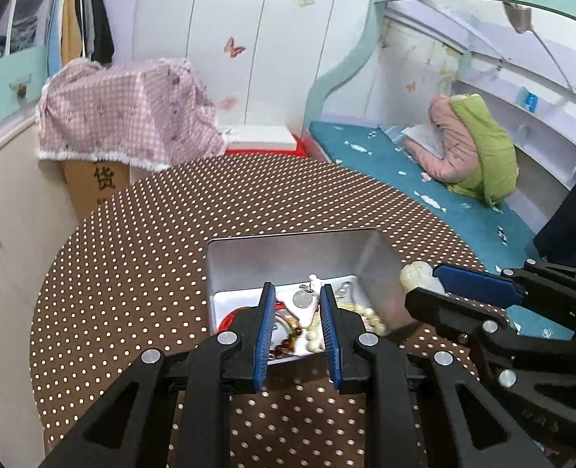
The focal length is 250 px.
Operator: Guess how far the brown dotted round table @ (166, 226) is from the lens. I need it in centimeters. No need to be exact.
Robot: 27 centimeters.
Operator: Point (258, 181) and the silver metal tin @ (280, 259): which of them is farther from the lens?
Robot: Point (258, 181).
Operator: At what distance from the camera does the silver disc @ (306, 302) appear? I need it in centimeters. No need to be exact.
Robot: 13 centimeters.
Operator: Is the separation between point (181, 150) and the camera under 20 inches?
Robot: No.
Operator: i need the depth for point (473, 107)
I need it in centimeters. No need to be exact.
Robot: 94 centimeters.
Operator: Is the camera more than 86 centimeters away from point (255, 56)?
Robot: Yes.
